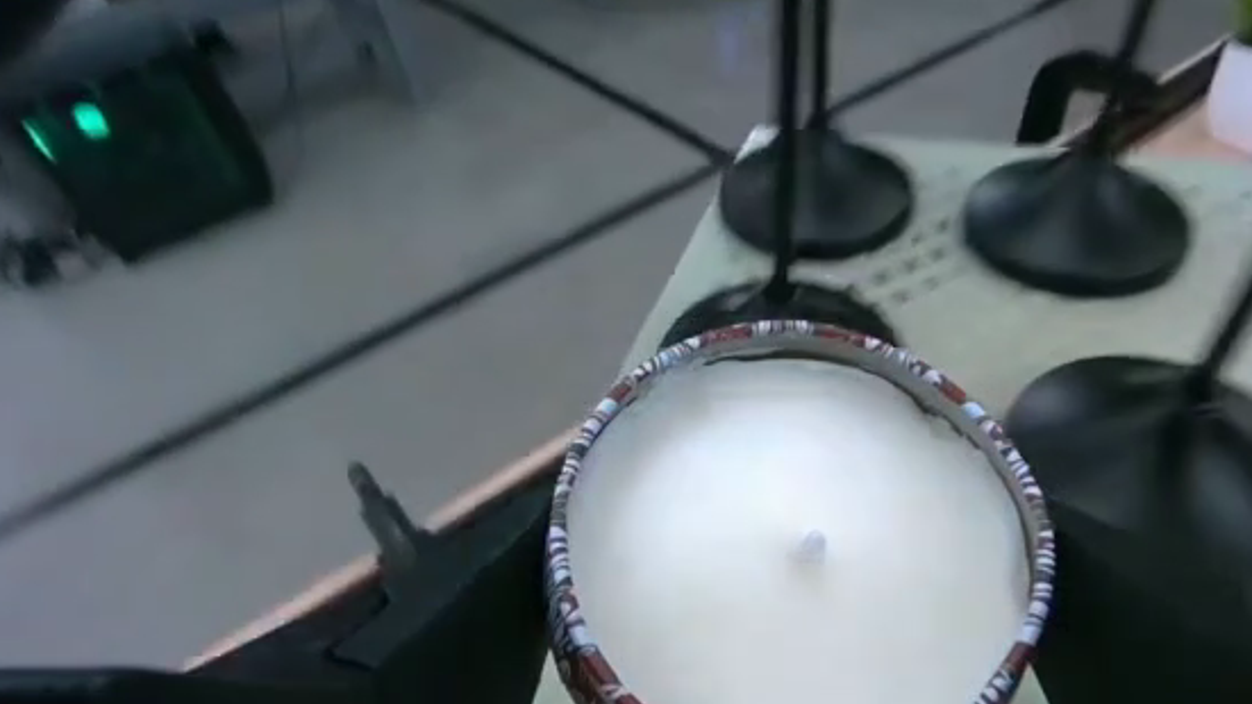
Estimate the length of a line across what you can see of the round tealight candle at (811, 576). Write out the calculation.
Actual span ~ 5.7 cm
Edges: (605, 431), (976, 693)
Apparent span = sqrt((976 - 605)**2 + (693 - 431)**2) = 454 px
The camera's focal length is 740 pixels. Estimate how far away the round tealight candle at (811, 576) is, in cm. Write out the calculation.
Distance = focal length * actual span / apparent span = 740 * 5.7 / 454 = 9.3 cm
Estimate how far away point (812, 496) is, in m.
0.101
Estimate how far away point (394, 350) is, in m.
1.851
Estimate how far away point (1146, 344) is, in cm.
22.2
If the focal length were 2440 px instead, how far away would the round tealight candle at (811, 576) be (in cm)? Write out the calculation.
Distance = focal length * actual span / apparent span = 2440 * 5.7 / 454 = 30.6 cm
